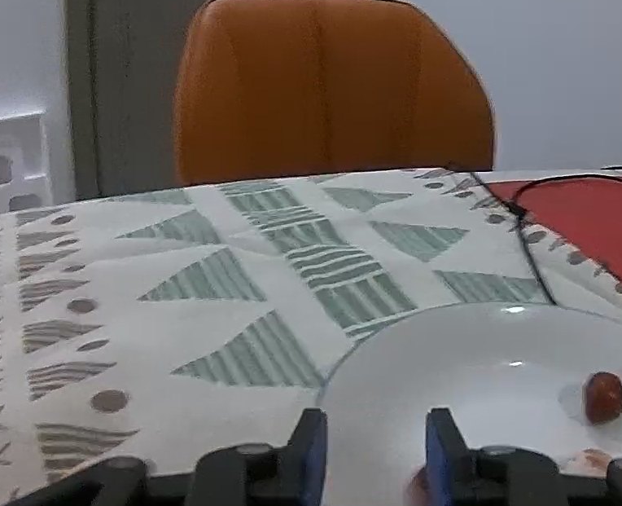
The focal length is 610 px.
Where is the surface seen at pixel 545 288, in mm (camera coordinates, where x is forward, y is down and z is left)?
(385, 23, -157)

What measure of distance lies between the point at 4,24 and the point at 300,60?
1055mm

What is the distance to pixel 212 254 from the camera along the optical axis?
41.3 cm

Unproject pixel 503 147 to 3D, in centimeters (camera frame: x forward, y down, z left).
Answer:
(128.0, -23.6, -42.1)

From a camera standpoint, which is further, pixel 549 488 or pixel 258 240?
pixel 258 240

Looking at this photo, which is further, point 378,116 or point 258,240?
point 378,116

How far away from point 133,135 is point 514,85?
3.373ft

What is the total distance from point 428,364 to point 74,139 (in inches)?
60.24

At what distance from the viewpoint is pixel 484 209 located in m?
0.505

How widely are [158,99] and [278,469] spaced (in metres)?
1.650

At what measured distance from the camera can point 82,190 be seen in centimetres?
164.5

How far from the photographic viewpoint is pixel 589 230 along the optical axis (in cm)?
50.7

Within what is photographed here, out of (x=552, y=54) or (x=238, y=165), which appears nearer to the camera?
(x=238, y=165)

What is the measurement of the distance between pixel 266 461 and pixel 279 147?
69.8 centimetres

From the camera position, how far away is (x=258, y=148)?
74.4 cm

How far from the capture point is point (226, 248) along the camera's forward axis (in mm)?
424

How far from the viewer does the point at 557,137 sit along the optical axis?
1.117 metres

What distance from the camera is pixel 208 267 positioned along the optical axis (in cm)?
39.8

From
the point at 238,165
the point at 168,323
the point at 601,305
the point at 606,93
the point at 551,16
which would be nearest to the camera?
the point at 168,323

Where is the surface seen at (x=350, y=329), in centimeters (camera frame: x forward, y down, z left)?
(34.5, 4.4, -2.2)

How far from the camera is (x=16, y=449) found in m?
0.242

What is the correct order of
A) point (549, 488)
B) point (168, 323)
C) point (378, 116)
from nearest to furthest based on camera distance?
1. point (549, 488)
2. point (168, 323)
3. point (378, 116)

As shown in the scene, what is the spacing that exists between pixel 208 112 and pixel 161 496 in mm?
634
